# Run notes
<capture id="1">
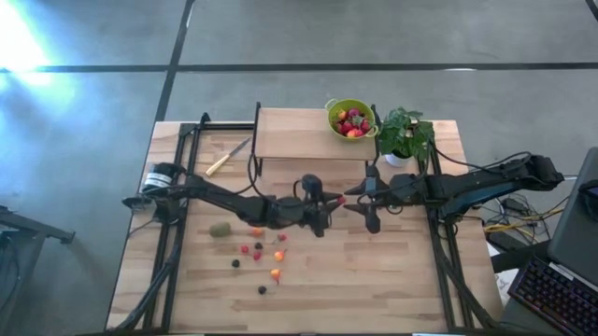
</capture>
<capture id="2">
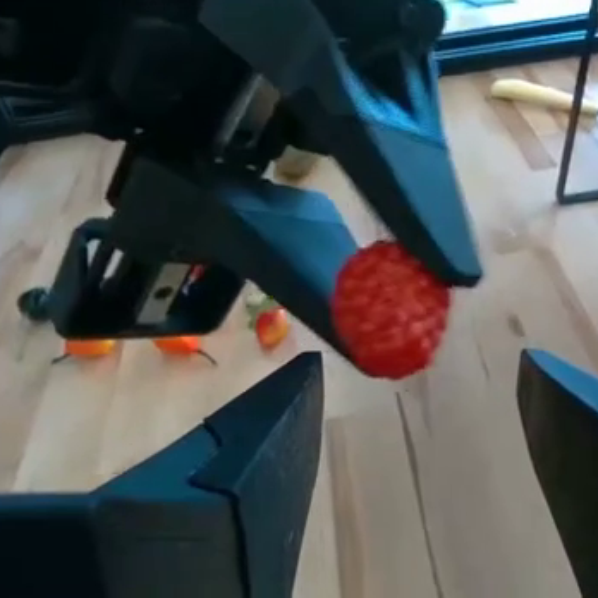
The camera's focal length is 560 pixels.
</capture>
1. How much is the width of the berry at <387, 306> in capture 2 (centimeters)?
around 2 cm
